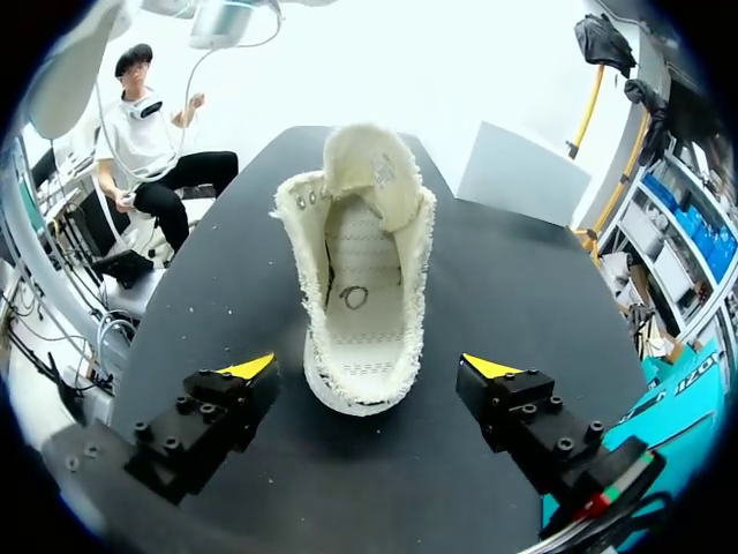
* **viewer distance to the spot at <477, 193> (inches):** 14.2
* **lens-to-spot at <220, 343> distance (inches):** 6.3
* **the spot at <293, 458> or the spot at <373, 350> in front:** spot at <293, 458>
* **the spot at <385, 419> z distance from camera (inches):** 5.7
